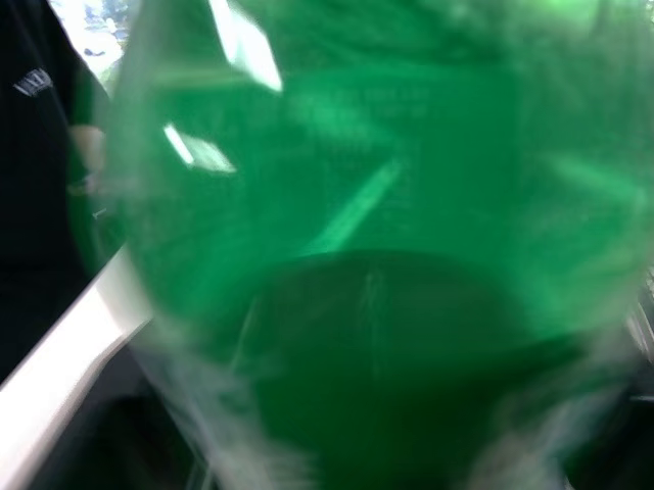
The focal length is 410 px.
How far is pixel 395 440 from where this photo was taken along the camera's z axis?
8.2 cm

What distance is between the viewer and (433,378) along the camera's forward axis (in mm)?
79

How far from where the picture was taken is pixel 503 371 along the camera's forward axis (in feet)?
0.214

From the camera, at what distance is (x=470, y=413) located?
6.7 centimetres

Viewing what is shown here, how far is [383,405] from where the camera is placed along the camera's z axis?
0.104 meters

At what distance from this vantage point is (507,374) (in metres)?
0.065

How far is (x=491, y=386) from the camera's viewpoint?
0.065m

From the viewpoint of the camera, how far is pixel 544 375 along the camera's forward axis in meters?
0.063
